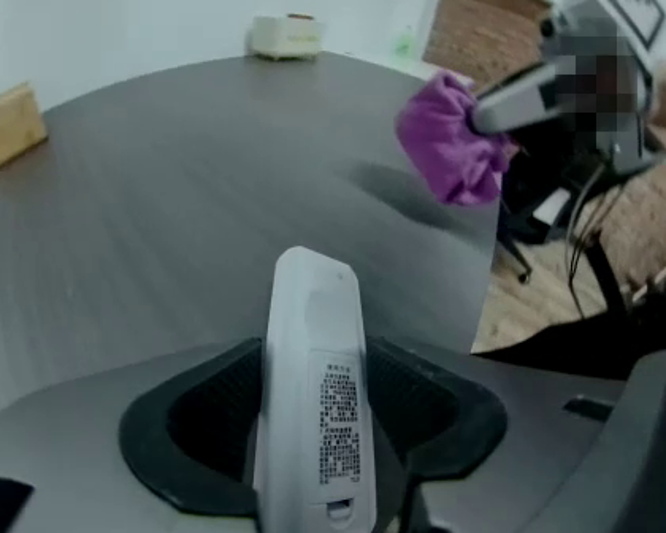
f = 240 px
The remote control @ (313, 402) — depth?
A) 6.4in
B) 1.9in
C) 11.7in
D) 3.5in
D
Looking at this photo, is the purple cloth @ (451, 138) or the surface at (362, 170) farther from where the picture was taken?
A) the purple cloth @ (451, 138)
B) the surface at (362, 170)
B
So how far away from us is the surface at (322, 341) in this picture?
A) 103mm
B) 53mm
A
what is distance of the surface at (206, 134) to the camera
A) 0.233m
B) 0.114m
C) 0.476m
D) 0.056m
A
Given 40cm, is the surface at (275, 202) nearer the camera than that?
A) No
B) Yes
B
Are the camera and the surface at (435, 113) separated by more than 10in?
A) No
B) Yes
A
